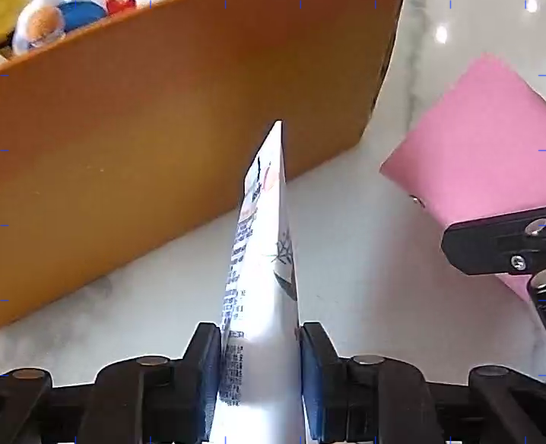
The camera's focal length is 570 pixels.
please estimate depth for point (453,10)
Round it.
roughly 13 in
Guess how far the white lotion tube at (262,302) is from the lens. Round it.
roughly 6 in
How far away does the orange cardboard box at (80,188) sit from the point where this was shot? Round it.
roughly 7 in
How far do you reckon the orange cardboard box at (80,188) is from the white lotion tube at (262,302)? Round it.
roughly 3 in
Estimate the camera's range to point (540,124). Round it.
roughly 8 in
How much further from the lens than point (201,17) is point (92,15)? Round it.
roughly 3 in
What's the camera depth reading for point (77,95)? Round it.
roughly 6 in
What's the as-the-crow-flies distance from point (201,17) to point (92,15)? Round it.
roughly 4 in
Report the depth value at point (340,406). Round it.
roughly 4 in
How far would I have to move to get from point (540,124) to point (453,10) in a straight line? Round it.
roughly 7 in
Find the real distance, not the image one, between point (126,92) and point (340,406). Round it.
roughly 4 in
